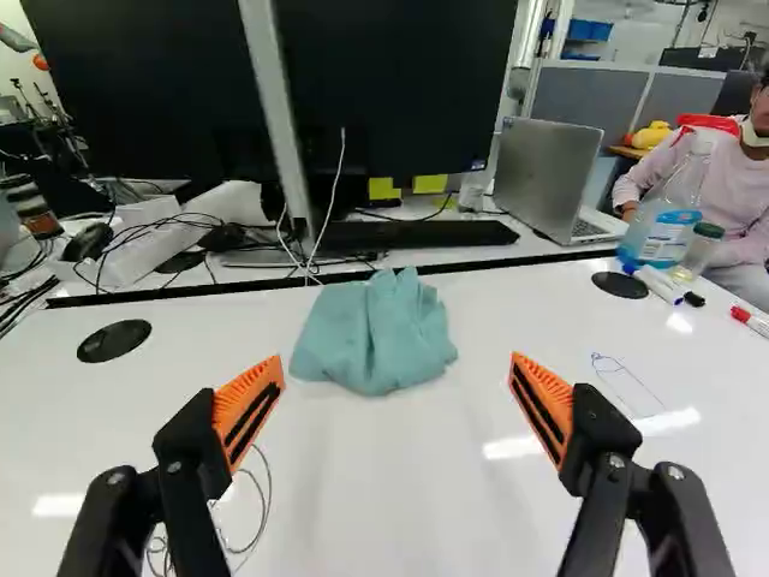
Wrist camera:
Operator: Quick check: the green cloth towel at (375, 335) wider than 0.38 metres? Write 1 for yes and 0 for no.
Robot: 0
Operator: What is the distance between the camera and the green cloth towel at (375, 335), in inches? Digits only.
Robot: 14.6
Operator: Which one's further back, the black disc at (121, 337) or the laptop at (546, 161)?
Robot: laptop
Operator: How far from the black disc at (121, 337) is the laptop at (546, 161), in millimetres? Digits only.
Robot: 820
